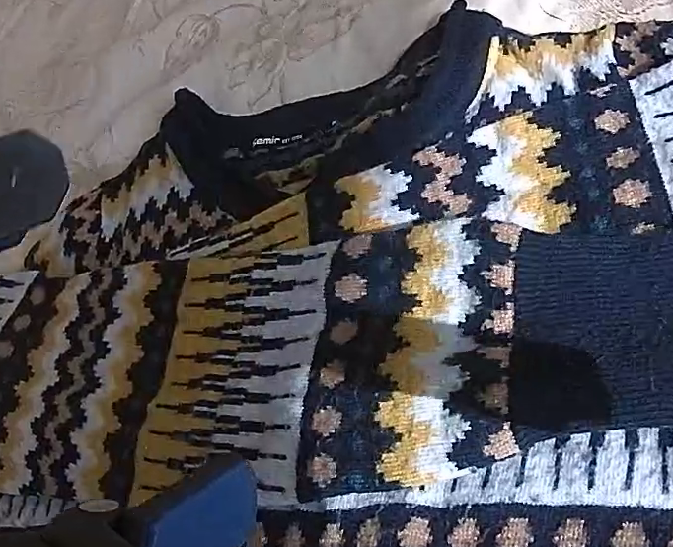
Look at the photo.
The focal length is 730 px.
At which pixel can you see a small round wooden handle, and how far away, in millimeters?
No small round wooden handle visible
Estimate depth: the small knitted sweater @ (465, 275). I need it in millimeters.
253 mm
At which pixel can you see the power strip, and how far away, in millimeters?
Not in this picture
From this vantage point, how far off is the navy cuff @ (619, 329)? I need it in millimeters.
217 mm
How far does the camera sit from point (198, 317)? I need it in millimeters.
326 mm
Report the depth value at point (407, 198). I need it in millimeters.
299 mm
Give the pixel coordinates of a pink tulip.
Not in view
